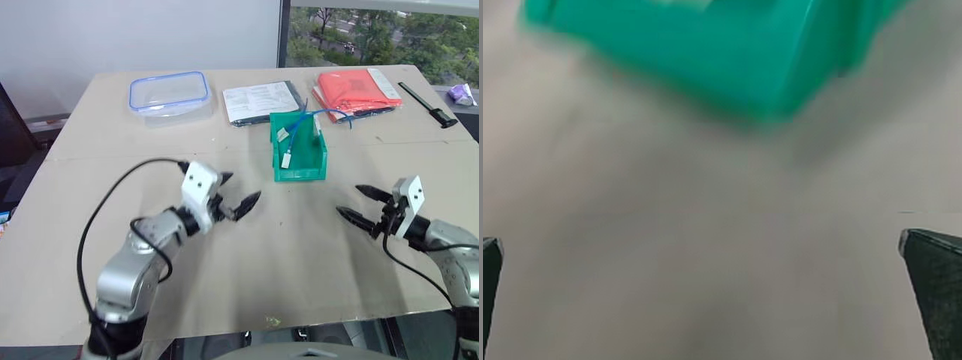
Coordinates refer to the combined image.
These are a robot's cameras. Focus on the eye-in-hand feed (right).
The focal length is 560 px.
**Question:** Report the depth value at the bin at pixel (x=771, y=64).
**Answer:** Roughly 17.7 cm.

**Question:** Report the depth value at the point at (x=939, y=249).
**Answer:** Roughly 9.5 cm.

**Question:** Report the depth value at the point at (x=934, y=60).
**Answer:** Roughly 20.7 cm.

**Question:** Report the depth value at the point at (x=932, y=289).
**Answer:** Roughly 9.7 cm.

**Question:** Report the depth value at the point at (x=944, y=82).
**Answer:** Roughly 19.9 cm.

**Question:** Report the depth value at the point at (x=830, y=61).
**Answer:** Roughly 20.1 cm.

